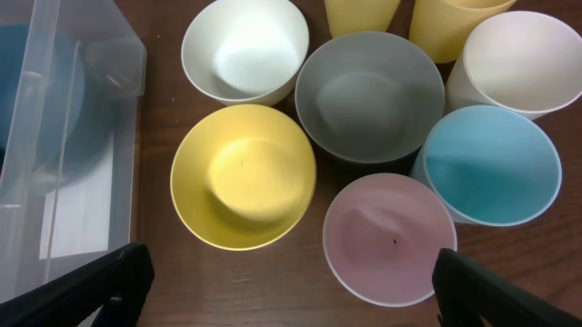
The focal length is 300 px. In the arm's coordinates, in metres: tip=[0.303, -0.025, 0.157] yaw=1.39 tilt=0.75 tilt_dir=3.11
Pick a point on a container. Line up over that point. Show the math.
Container: pixel (71, 90)
Going straight down, the gripper lands at: (314, 261)
Offset right in the image ~ -0.164 m
Offset up in the image ~ 0.114 m
Image right, in the arm's axes = (cos(yaw), sin(yaw)) = (cos(1.39), sin(1.39)) = (0.180, 0.984)
Image up, in the arm's axes = (-sin(yaw), cos(yaw)) = (-0.984, 0.180)
Move = offset right * image right + offset up * image up = -0.164 * (0.180, 0.984) + 0.114 * (-0.984, 0.180) = (-0.142, -0.141) m
Target = tip + move = (0.303, -0.025) + (-0.142, -0.141) = (0.161, -0.166) m
Distance to move = sqrt((-0.142)**2 + (-0.141)**2) = 0.200 m
Already lined up (within 0.02 m)? 0.200 >= 0.02, so no
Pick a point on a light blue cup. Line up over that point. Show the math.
Light blue cup: pixel (487, 166)
Going straight down, the gripper lands at: (314, 261)
Offset right in the image ~ 0.139 m
Offset up in the image ~ 0.073 m
Image right, in the arm's axes = (cos(yaw), sin(yaw)) = (cos(1.39), sin(1.39)) = (0.180, 0.984)
Image up, in the arm's axes = (-sin(yaw), cos(yaw)) = (-0.984, 0.180)
Move = offset right * image right + offset up * image up = 0.139 * (0.180, 0.984) + 0.073 * (-0.984, 0.180) = (-0.047, 0.150) m
Target = tip + move = (0.303, -0.025) + (-0.047, 0.150) = (0.256, 0.125) m
Distance to move = sqrt((-0.047)**2 + 0.150**2) = 0.157 m
Already lined up (within 0.02 m)? 0.157 >= 0.02, so no
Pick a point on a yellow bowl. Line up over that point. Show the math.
Yellow bowl: pixel (243, 176)
Going straight down, the gripper lands at: (314, 261)
Offset right in the image ~ -0.066 m
Offset up in the image ~ 0.075 m
Image right, in the arm's axes = (cos(yaw), sin(yaw)) = (cos(1.39), sin(1.39)) = (0.180, 0.984)
Image up, in the arm's axes = (-sin(yaw), cos(yaw)) = (-0.984, 0.180)
Move = offset right * image right + offset up * image up = -0.066 * (0.180, 0.984) + 0.075 * (-0.984, 0.180) = (-0.086, -0.051) m
Target = tip + move = (0.303, -0.025) + (-0.086, -0.051) = (0.217, -0.076) m
Distance to move = sqrt((-0.086)**2 + (-0.051)**2) = 0.100 m
Already lined up (within 0.02 m)? 0.100 >= 0.02, so no
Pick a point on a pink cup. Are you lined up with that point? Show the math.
Pink cup: pixel (388, 227)
Going straight down, the gripper lands at: (314, 261)
Offset right in the image ~ 0.063 m
Offset up in the image ~ 0.029 m
Image right, in the arm's axes = (cos(yaw), sin(yaw)) = (cos(1.39), sin(1.39)) = (0.180, 0.984)
Image up, in the arm's axes = (-sin(yaw), cos(yaw)) = (-0.984, 0.180)
Move = offset right * image right + offset up * image up = 0.063 * (0.180, 0.984) + 0.029 * (-0.984, 0.180) = (-0.017, 0.067) m
Target = tip + move = (0.303, -0.025) + (-0.017, 0.067) = (0.286, 0.042) m
Distance to move = sqrt((-0.017)**2 + 0.067**2) = 0.069 m
Lined up (within 0.02 m)? 0.069 >= 0.02, so no
